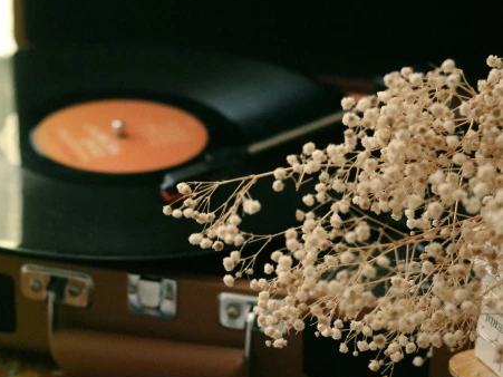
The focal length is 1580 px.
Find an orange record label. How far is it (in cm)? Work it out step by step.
Pixel: (119, 135)
Endpoints: (32, 135), (206, 135)
Size in pixels = 206 - 32 = 174 px
True size ~ 10.3 cm
Depth = focal length * true size / size in pixels = 1580 * 10.3 / 174 = 93.5 cm
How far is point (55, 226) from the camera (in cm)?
82.7
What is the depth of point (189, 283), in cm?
80.9
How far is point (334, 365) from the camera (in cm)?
81.1
